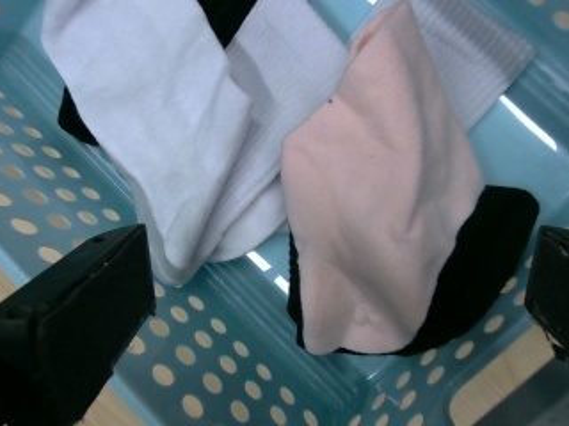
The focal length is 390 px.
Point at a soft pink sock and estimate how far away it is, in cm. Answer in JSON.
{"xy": [383, 183], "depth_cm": 13.0}
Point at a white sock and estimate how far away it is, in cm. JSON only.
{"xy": [134, 48], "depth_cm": 19.1}
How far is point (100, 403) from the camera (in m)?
0.219
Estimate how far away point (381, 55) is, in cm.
12.5
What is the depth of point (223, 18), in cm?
18.0
